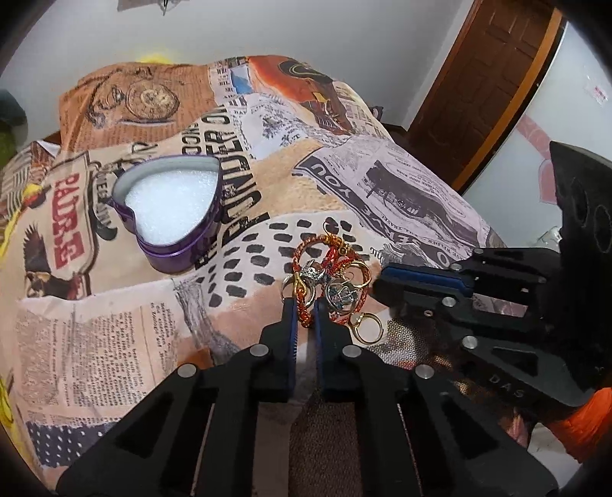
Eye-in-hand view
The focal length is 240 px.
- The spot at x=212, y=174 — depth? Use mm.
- 180 millimeters
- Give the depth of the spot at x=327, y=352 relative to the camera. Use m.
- 0.081 meters
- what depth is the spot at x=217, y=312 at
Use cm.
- 11.5 centimeters
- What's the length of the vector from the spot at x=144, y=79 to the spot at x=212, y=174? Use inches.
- 18.0 inches
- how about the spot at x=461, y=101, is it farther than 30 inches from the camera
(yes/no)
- yes
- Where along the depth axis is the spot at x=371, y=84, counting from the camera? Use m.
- 1.429 meters
